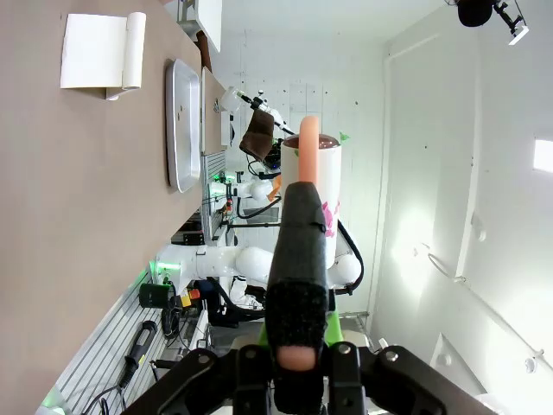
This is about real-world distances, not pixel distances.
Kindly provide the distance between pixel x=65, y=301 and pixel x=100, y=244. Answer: 0.12 m.
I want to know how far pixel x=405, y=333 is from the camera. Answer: 3.10 m.
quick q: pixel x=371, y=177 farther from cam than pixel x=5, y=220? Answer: Yes.
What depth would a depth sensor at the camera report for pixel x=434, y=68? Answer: 2.49 m.
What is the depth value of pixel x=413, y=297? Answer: 3.02 m.
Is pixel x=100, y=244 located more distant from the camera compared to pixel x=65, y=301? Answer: Yes.
